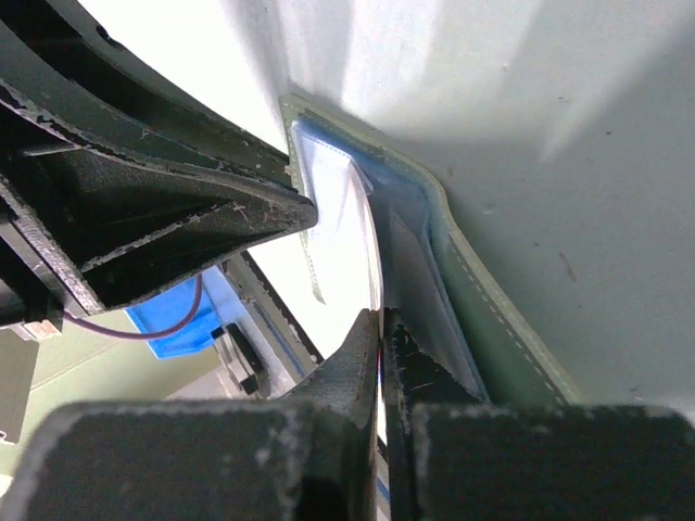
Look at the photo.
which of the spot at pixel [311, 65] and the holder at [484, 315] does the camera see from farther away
The spot at pixel [311, 65], it's more distant.
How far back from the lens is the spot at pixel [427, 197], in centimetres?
12.2 centimetres, roughly.
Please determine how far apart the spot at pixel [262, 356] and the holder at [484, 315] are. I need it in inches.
Looks like 19.1 inches.
